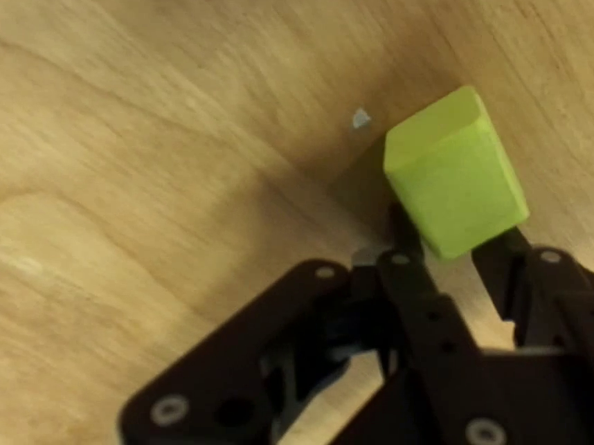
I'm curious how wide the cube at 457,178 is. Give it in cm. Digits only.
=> 3
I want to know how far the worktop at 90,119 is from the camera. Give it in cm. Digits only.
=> 15
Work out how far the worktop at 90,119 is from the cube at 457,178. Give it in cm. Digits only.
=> 11
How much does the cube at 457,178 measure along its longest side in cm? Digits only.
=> 4
